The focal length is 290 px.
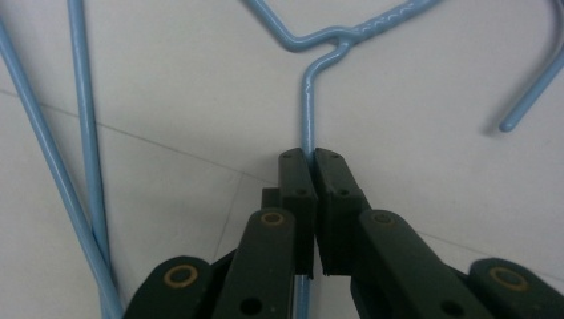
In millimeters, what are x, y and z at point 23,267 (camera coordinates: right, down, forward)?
(-101, 43, 113)

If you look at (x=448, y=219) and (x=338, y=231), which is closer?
(x=338, y=231)

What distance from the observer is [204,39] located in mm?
108

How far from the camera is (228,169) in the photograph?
4.36 inches

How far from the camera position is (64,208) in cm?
11.1

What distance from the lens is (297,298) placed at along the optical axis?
113 mm

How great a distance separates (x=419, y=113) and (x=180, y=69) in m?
0.092

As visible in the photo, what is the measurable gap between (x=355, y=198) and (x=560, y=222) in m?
0.103

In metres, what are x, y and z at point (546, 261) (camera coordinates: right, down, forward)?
(0.104, 0.040, 0.113)

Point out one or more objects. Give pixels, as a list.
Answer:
- gripped hanger [306, 100]

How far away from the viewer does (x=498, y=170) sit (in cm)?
11.1

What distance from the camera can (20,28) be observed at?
0.107m

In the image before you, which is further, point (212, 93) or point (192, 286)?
point (212, 93)

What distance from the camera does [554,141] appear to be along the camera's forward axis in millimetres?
111

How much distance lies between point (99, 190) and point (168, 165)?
28mm

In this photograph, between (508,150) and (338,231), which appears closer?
(338,231)

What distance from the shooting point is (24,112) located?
10.9 cm
